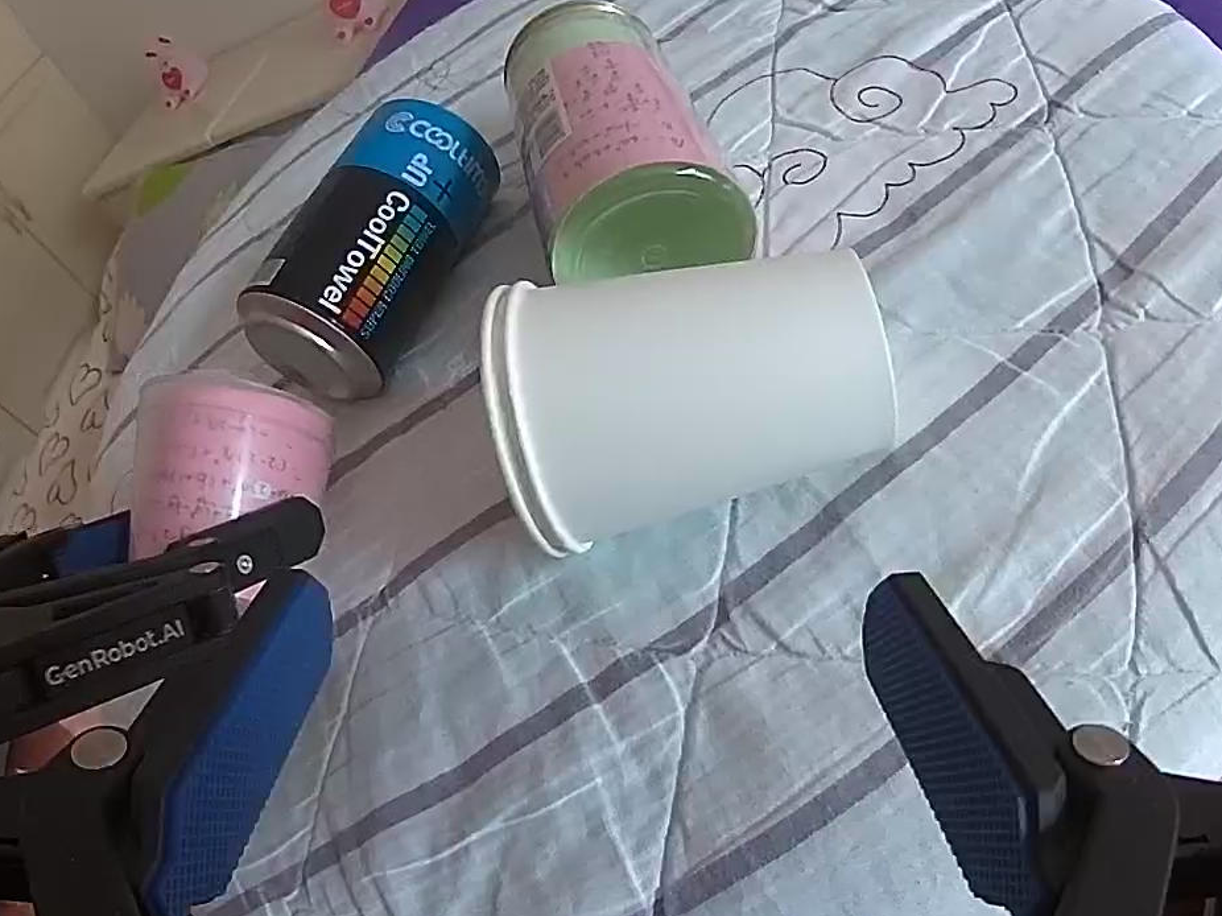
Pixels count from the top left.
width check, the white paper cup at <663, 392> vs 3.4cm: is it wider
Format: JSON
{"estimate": true}
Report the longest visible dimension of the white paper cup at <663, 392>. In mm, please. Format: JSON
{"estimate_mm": 93}
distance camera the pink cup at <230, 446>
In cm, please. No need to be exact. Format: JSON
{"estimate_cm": 22}
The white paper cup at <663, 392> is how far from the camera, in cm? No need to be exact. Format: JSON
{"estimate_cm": 18}
